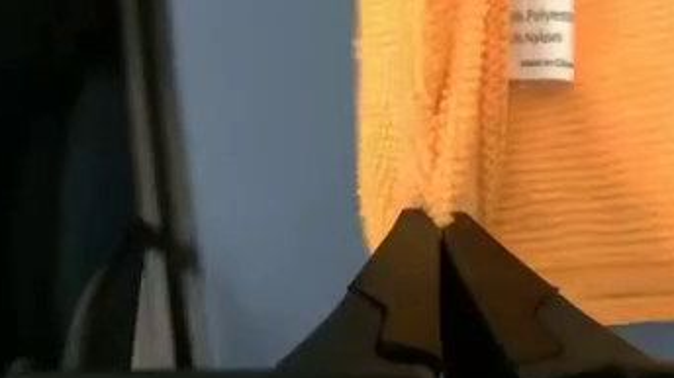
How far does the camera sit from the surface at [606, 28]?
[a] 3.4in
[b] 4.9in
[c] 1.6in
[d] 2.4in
[b] 4.9in
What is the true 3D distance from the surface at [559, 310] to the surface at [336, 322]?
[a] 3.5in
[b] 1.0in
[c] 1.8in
[b] 1.0in
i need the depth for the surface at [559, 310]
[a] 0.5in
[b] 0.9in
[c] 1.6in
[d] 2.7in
[d] 2.7in
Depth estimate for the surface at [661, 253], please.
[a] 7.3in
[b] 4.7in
[b] 4.7in
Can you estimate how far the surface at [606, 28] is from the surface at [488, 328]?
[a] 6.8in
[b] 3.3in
[b] 3.3in
